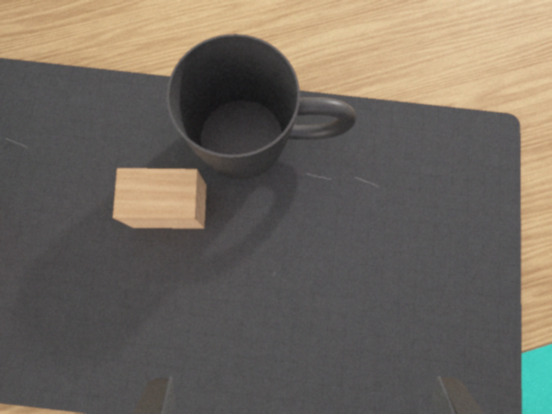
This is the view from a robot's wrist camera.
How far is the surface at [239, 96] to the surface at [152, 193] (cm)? 9.7
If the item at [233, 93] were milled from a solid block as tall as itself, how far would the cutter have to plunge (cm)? 6.8
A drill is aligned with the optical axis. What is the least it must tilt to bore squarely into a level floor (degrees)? 12
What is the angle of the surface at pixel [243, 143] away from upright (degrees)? 90
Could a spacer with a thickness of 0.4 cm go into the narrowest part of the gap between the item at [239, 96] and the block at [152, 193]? Yes.
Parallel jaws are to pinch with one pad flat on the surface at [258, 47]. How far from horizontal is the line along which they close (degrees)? 2
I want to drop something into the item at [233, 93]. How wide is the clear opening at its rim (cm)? 7.0
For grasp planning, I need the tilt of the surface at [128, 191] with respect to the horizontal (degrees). 0
